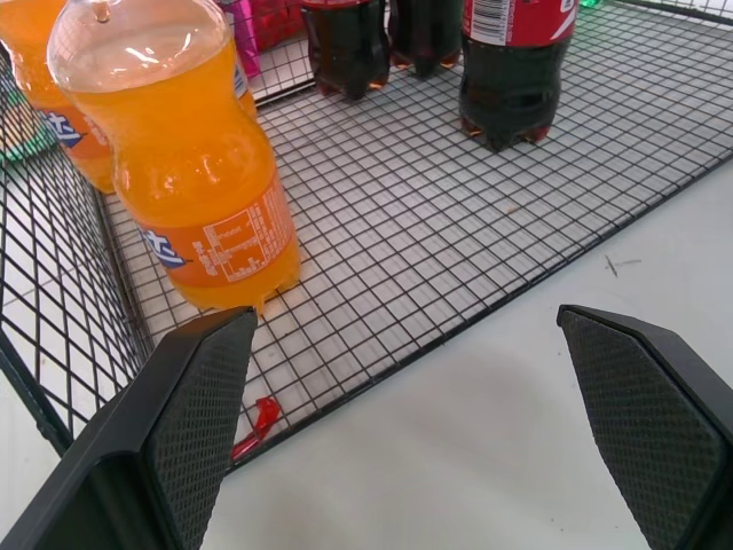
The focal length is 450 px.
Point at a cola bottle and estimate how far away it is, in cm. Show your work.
Position in the image: (515, 39)
Edges: (464, 72), (559, 76)
Apparent span = sqrt((559 - 464)^2 + (76 - 72)^2) = 95 px
True span ≈ 5.1 cm
Depth = focal length * true span / apparent span = 450 * 5.1 / 95 = 24.2 cm
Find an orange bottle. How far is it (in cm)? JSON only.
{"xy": [146, 65], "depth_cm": 13.5}
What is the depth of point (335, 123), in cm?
32.1
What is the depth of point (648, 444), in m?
0.072
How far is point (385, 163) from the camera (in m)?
0.284
